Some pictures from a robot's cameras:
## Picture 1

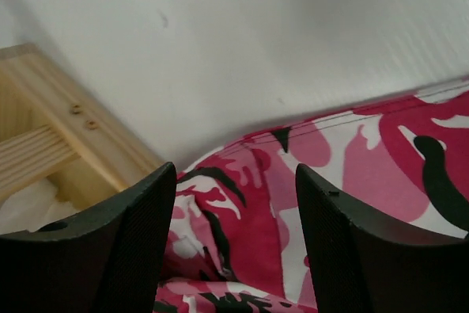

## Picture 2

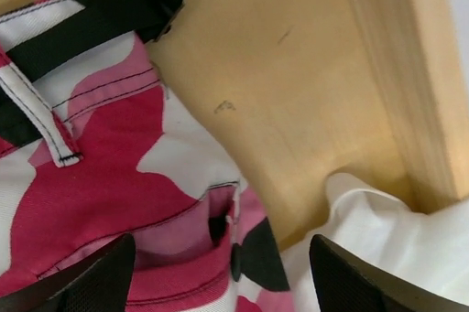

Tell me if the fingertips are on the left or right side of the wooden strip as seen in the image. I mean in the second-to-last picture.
right
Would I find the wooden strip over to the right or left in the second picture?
right
